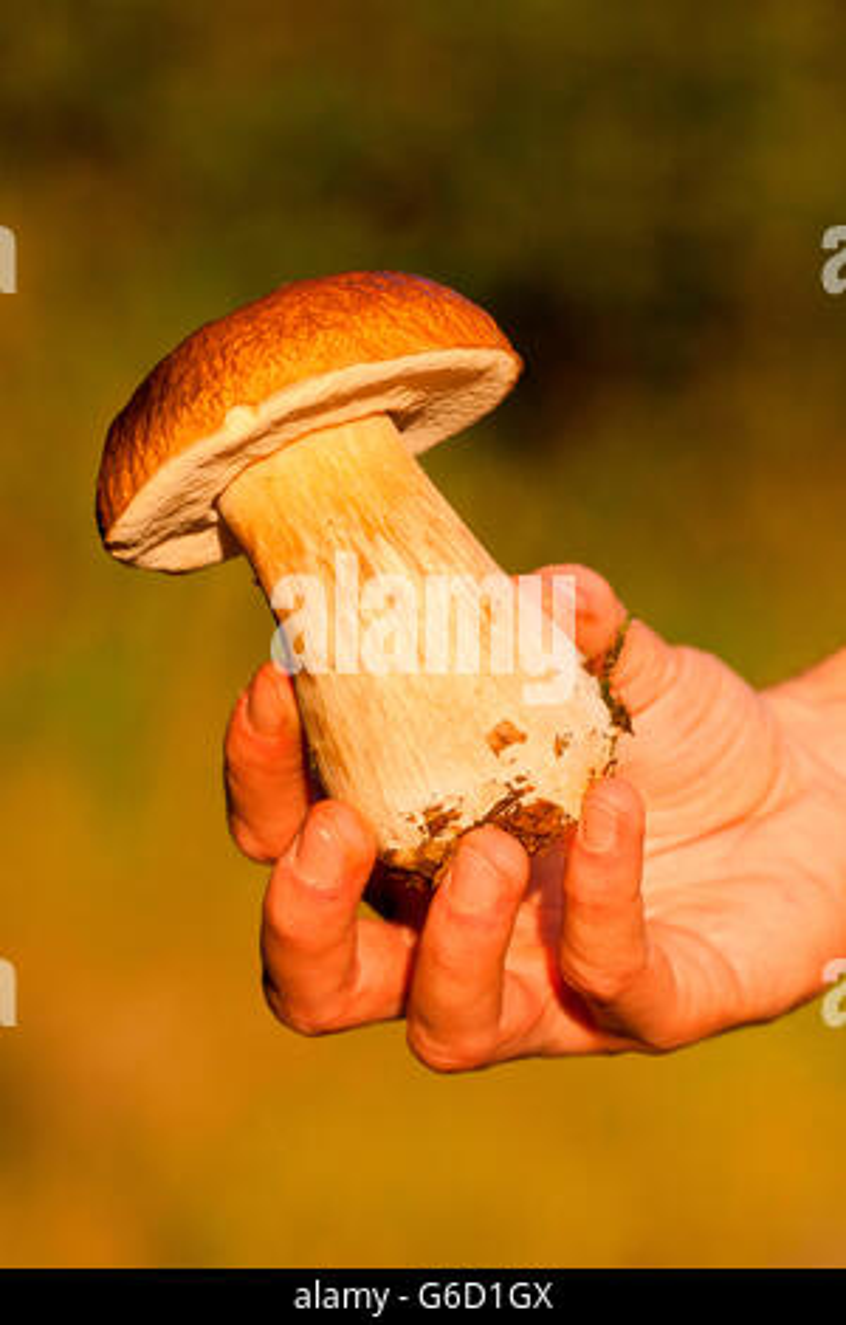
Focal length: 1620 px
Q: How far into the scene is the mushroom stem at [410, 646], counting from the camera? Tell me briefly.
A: Maybe 332 mm.
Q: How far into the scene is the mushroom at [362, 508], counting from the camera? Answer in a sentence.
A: Its depth is about 337 mm.
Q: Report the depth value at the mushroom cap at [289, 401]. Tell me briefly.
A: 316 mm.
